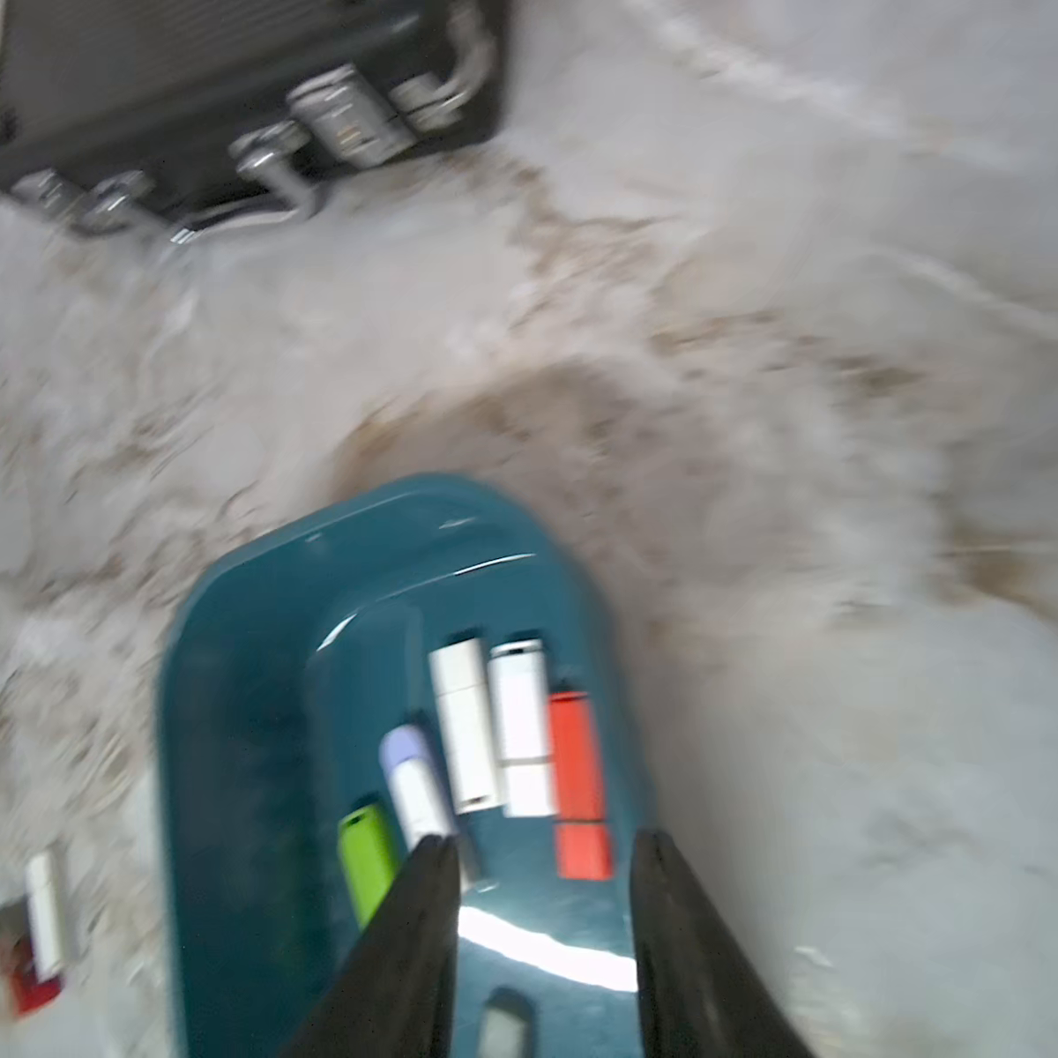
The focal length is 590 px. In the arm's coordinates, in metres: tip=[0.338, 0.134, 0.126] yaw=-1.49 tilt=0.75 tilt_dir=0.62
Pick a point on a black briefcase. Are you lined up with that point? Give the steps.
Black briefcase: pixel (180, 119)
Spot straight below the gripper: (697, 746)
Offset right in the picture: about -0.191 m
Offset up in the picture: about 0.229 m
Picture right, in the arm's axes = (cos(yaw), sin(yaw)) = (cos(-1.49), sin(-1.49)) = (0.081, -0.997)
Picture up, in the arm's axes = (-sin(yaw), cos(yaw)) = (0.997, 0.081)
Move = offset right * picture right + offset up * picture up = -0.191 * (0.081, -0.997) + 0.229 * (0.997, 0.081) = (0.213, 0.209) m
Target = tip + move = (0.338, 0.134) + (0.213, 0.209) = (0.551, 0.343) m
Length of the move = sqrt(0.213^2 + 0.209^2) = 0.298 m
Lined up (within 0.02 m)? 0.298 >= 0.02, so no
